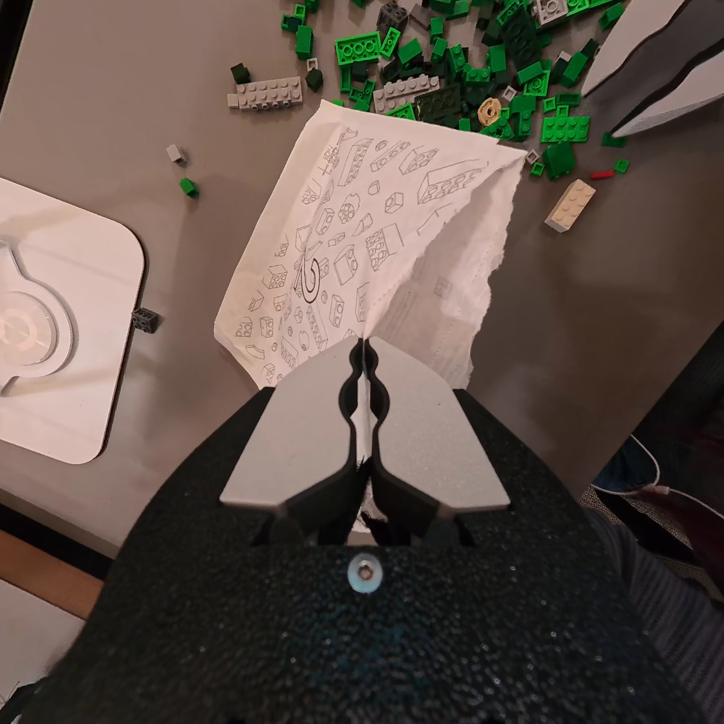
Find which of the surface at (312, 78) and the surface at (17, 374) lies farther from the camera. Answer in JSON.
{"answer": "surface at (17, 374)"}
Find which of the surface at (457, 146) and the surface at (628, 194) lies farther from the camera. Answer in JSON.
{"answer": "surface at (628, 194)"}
Find which of the surface at (406, 333) and the surface at (683, 54) lies farther from the camera. Answer in JSON.
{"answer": "surface at (683, 54)"}
Does the surface at (403, 189) fall at a range of less than 8 centimeters from the camera? Answer in JSON.
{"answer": false}
Can you measure the surface at (312, 78) to the surface at (683, 54)? Report lengths in centimeters. Answer in JSON.
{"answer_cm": 26.2}
How far from the surface at (457, 146) is the surface at (628, 194)? Report lengths in centimeters. Answer in JSON.
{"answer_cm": 19.6}
Any idea how far the surface at (17, 374) is from the surface at (406, 333)? Report lengths in centimeters. Answer in JSON.
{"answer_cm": 35.0}
